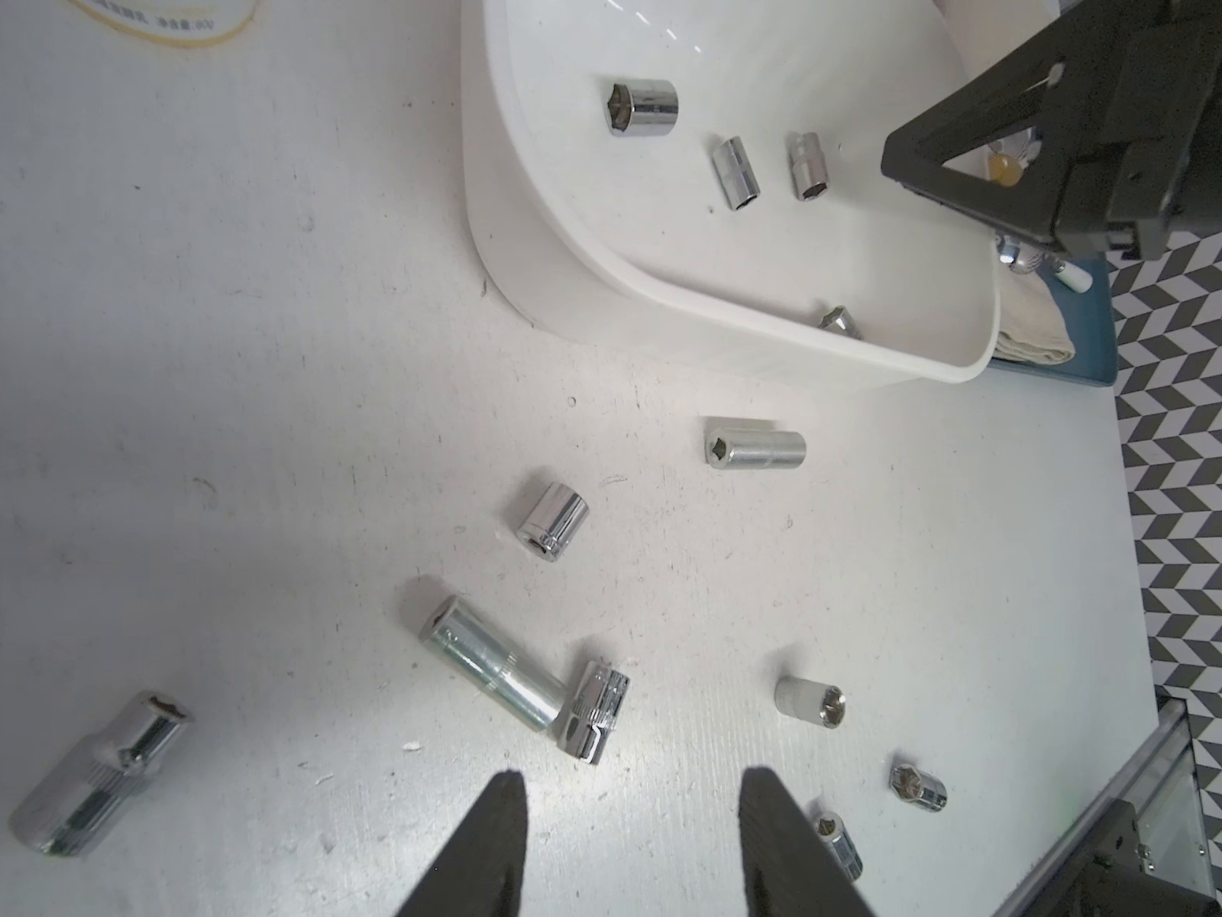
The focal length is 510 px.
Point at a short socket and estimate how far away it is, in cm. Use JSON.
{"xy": [919, 788], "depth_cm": 26.4}
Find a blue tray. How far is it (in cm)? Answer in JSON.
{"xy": [1087, 310], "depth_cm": 45.9}
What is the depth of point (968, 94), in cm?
20.0
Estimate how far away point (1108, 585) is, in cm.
45.2
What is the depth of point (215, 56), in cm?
14.7
